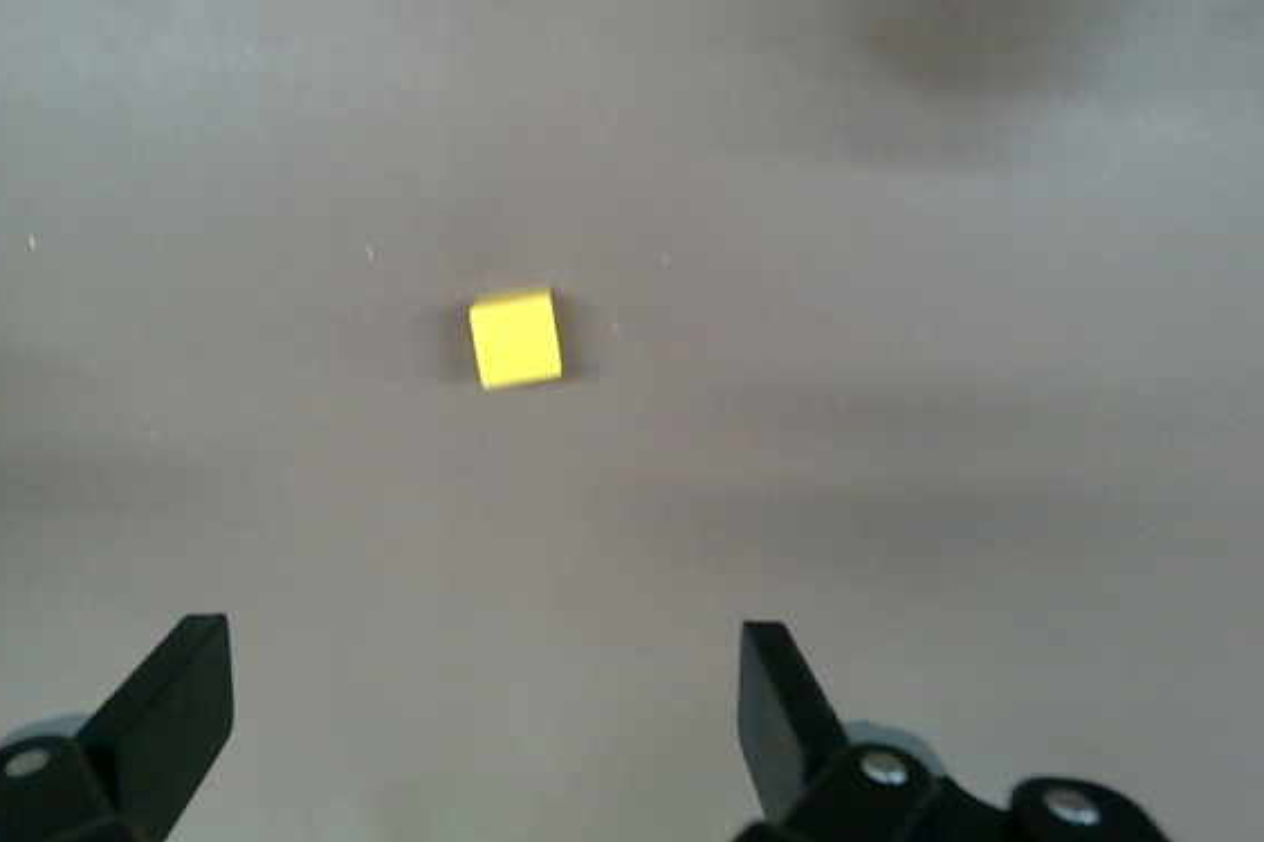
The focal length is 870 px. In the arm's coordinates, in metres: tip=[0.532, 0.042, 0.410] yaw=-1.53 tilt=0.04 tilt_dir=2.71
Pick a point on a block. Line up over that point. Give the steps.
Block: pixel (513, 340)
Where the gripper would land: (537, 336)
Error right in the picture ≈ -0.014 m
Error up in the picture ≈ -0.002 m
Picture right, in the arm's axes = (cos(yaw), sin(yaw)) = (cos(-1.53), sin(-1.53)) = (0.041, -0.999)
Picture up, in the arm's axes = (-sin(yaw), cos(yaw)) = (0.999, 0.041)
Move = error right × picture right + error up × picture up = -0.014 × (0.041, -0.999) + (-0.002) × (0.999, 0.041) = (-0.003, 0.014) m
New position = tip + move = (0.532, 0.042) + (-0.003, 0.014) = (0.529, 0.056) m
Length of the move = √((-0.003)² + 0.014²) = 0.014 m
Lined up before the move (within 0.02 m)? 0.014 < 0.02, so yes
